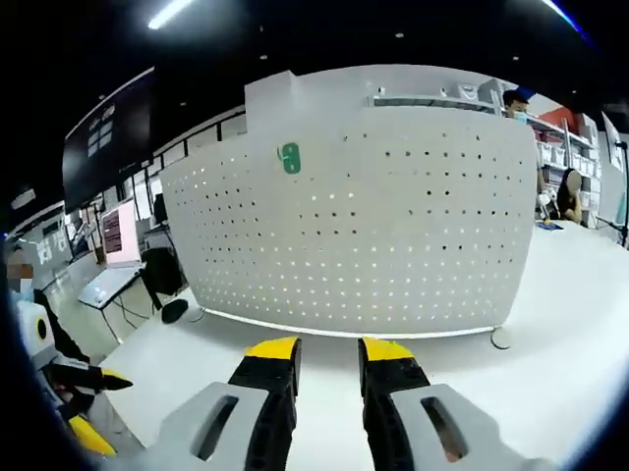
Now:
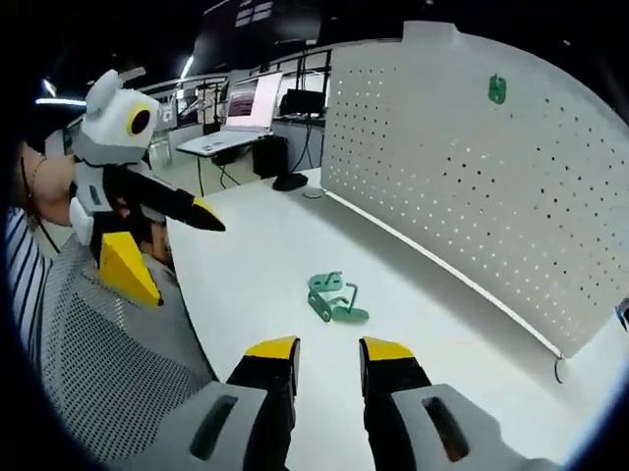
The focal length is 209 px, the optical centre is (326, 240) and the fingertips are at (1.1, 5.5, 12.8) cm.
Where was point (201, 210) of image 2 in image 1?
[111, 377]
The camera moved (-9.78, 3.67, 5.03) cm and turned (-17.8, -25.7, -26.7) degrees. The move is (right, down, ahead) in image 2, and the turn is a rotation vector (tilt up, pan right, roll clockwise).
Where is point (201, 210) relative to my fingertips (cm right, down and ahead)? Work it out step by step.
Match in image 1: (111, 377)
Lens distortion: too large to triangulate
Depth by eye ≈ 18.3 cm
Right of the camera ≈ -12.7 cm
Down from the camera ≈ -3.1 cm
From the fingertips = (right, down, depth) - fingertips = (-12.7, -3.1, 18.3) - (1.1, 5.5, 12.8) = (-13.8, -8.6, 5.5) cm
If I closed now, would that point be between the fingertips? no
